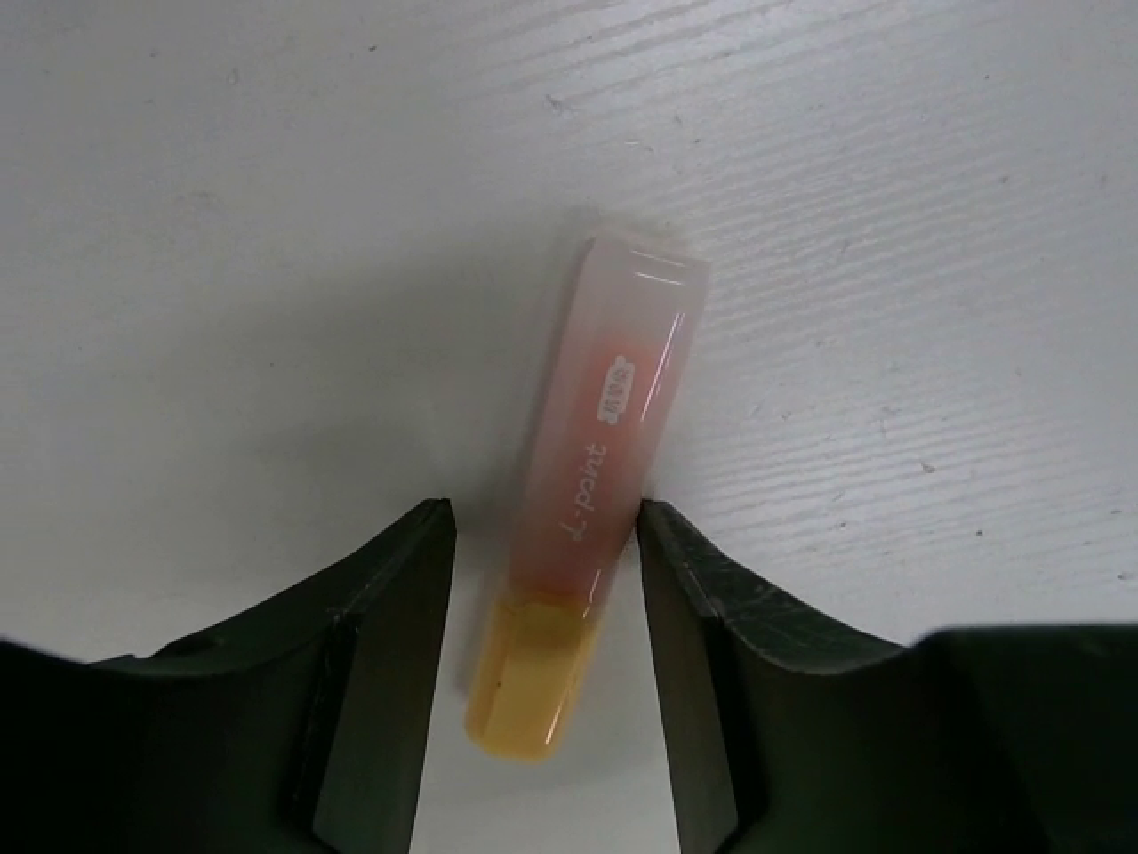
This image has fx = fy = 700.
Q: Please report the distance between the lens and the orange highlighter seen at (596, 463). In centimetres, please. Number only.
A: 14.1
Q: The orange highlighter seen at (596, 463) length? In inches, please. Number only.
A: 4.6
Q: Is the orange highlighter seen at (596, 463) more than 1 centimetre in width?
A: yes
